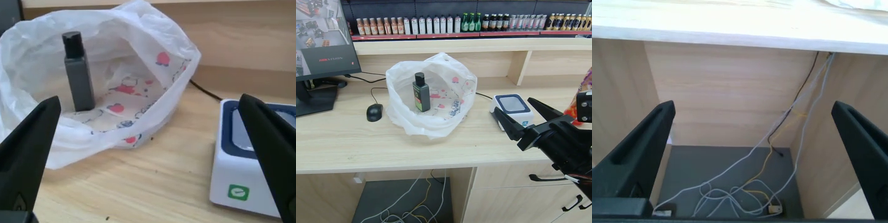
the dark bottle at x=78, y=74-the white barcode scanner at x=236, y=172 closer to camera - the white barcode scanner
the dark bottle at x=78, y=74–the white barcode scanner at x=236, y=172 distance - 280 mm
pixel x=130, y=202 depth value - 253 mm
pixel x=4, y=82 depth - 314 mm
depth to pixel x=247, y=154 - 226 mm
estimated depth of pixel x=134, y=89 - 483 mm
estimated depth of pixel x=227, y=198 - 234 mm
